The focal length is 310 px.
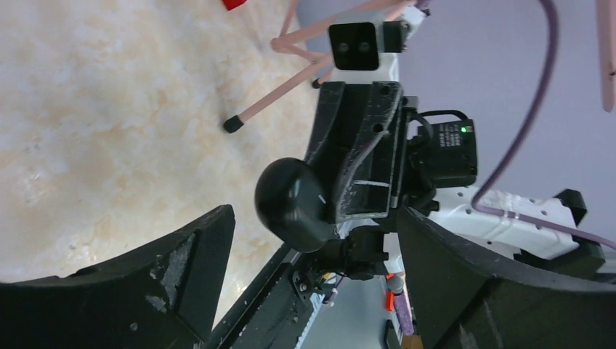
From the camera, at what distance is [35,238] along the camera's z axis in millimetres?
248

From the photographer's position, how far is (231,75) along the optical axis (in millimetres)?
479

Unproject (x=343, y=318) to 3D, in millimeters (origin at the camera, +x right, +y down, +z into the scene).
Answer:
(68, 319, 693)

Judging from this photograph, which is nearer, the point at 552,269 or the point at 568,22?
the point at 552,269

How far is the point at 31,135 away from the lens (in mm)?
254

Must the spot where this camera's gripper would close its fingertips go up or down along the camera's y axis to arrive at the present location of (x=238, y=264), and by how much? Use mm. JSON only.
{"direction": "down", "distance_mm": 106}

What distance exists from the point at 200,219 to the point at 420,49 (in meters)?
0.676

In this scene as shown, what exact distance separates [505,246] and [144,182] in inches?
17.57

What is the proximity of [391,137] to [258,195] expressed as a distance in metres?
0.125

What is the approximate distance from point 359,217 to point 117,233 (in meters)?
0.243

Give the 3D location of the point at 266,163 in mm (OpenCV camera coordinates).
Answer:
(-78, -18, 526)

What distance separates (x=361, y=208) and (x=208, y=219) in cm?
12.2

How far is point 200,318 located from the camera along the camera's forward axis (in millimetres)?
110

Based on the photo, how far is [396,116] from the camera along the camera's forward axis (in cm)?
23.4

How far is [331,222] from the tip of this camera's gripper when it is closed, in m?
0.028

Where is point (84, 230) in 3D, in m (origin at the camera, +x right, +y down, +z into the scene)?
(-0.205, 0.050, 0.279)

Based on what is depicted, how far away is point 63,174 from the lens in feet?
0.887

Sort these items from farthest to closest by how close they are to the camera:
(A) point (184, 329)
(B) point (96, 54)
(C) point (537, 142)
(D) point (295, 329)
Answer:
(C) point (537, 142)
(D) point (295, 329)
(B) point (96, 54)
(A) point (184, 329)

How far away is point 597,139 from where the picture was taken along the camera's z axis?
2.043 feet

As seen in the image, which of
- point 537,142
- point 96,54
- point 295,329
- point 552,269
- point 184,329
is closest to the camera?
point 184,329

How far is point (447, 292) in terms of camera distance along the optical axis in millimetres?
92

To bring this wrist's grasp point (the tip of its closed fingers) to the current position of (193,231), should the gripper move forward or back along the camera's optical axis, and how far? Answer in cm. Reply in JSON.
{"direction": "back", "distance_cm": 4.1}

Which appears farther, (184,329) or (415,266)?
(415,266)

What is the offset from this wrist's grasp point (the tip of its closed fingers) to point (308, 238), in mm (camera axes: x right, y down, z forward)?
(-3, 14, 16)

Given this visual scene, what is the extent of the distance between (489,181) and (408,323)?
0.554m

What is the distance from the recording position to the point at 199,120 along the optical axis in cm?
41.3
